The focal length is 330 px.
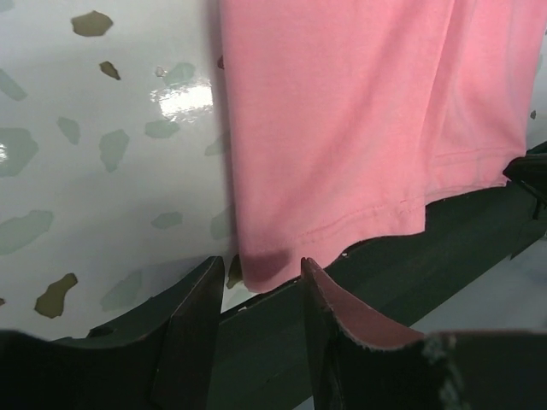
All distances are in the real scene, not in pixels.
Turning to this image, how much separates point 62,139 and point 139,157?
0.075ft

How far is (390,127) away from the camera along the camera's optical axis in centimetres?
16.2

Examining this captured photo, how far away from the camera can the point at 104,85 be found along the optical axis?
0.330ft

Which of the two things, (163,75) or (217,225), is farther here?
(217,225)

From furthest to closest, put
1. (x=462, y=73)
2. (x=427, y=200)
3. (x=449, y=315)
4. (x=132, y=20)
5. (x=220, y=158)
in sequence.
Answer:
(x=449, y=315), (x=427, y=200), (x=462, y=73), (x=220, y=158), (x=132, y=20)

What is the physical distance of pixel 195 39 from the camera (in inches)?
4.27

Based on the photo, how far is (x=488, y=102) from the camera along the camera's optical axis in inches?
7.72

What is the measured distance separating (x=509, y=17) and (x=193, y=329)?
0.730 ft

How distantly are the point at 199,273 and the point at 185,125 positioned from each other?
0.172 ft

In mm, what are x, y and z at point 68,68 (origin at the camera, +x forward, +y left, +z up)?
(94, 60, 40)

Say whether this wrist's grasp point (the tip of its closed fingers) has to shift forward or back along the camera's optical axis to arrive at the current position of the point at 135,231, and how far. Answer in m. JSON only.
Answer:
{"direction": "back", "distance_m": 0.023}

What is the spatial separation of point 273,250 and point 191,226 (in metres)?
0.039

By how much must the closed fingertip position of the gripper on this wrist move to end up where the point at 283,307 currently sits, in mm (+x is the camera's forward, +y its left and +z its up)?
(36, -11, -31)

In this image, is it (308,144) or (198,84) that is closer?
(198,84)

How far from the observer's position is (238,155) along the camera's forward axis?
0.130m

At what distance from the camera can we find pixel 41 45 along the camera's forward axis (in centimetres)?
8.9

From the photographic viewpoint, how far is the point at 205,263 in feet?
0.423

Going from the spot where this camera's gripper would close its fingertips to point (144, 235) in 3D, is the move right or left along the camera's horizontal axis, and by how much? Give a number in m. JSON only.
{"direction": "left", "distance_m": 0.043}

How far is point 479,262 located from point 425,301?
2.94 inches

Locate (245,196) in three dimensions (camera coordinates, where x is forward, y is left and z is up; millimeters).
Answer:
(137, 14, 5)

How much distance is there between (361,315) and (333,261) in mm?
110

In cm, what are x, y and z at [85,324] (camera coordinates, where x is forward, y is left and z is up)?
(12.9, 7.6, -4.6)

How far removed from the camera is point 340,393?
0.063 m

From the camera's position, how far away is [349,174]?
159mm

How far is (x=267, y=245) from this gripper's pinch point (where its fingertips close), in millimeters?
8

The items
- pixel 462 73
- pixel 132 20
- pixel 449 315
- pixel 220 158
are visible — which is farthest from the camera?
pixel 449 315
